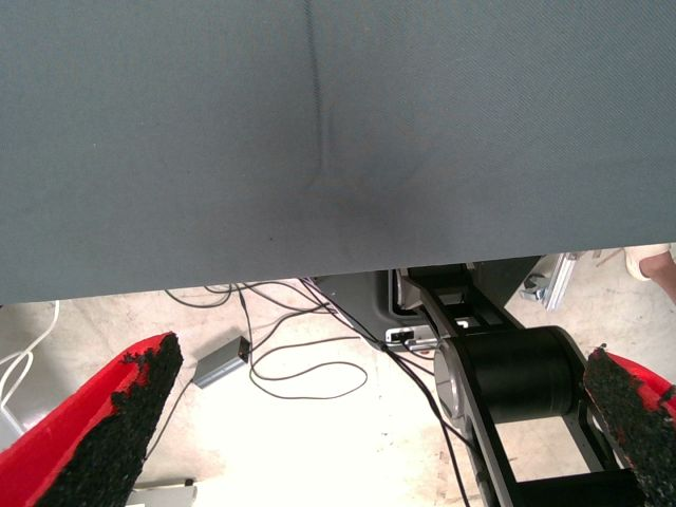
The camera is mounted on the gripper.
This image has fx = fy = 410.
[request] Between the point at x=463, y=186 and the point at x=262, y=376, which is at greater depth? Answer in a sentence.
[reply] The point at x=262, y=376 sits farther back.
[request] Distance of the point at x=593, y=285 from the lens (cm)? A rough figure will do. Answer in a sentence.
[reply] It's roughly 140 centimeters from the lens.
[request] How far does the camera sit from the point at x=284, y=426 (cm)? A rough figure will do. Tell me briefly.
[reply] About 165 centimeters.
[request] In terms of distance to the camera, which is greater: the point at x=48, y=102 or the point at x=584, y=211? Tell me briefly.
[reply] The point at x=584, y=211, I'd say.
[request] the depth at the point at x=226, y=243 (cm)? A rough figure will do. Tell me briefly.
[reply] About 25 centimeters from the camera.
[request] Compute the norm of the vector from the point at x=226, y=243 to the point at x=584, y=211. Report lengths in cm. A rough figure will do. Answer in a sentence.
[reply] I get 22 centimeters.
